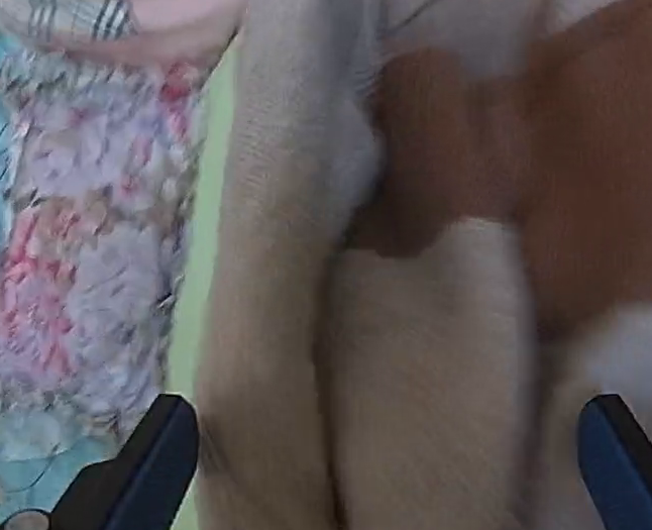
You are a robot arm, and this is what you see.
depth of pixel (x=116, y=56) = 61.6 centimeters
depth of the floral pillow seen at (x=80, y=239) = 62.0 centimeters
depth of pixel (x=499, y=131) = 18.1 centimeters
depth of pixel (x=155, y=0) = 50.1 centimeters
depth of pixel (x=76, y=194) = 62.3 centimeters
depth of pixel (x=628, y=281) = 13.1 centimeters
